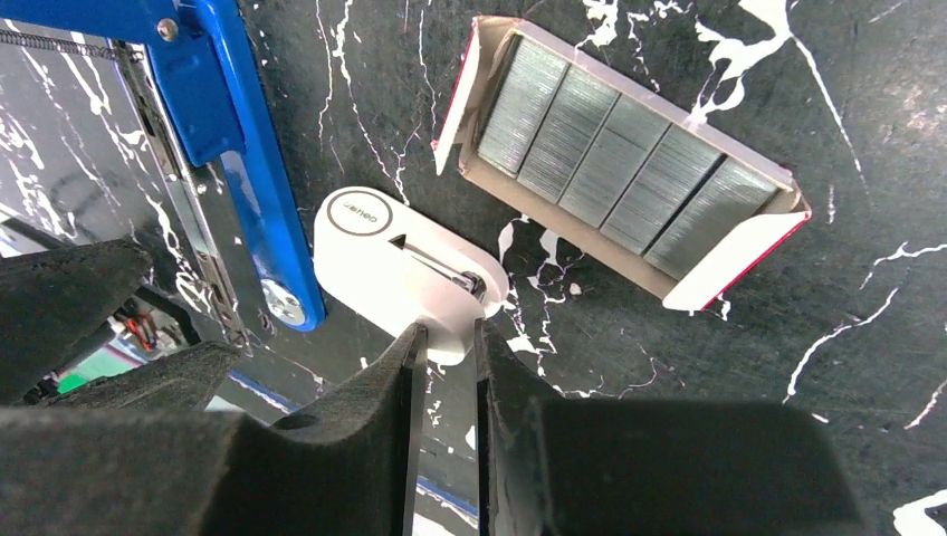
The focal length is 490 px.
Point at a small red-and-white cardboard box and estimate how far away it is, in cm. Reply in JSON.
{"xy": [685, 295], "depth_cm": 11.3}
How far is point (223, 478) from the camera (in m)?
0.032
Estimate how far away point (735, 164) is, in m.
0.103
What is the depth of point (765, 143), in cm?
10.3
